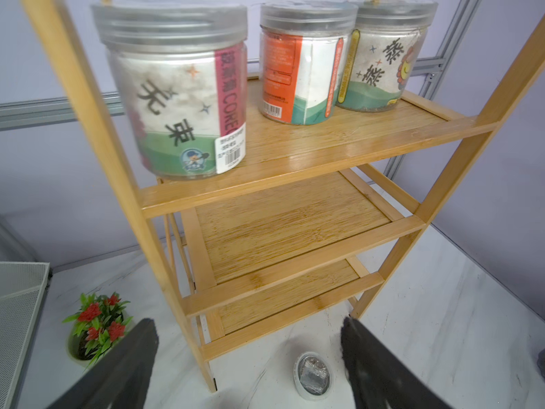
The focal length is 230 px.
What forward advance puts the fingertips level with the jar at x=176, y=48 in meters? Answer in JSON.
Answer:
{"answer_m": 0.065}
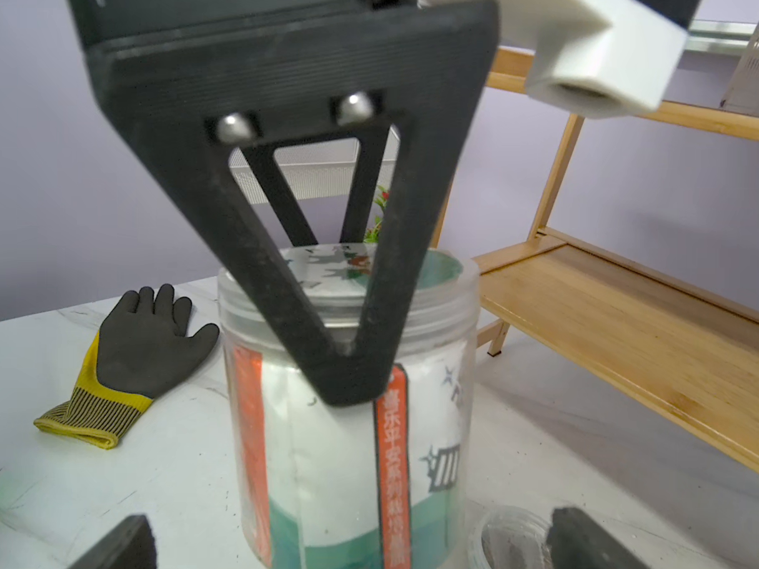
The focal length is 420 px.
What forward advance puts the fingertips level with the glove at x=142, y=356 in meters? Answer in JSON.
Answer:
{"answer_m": 0.315}
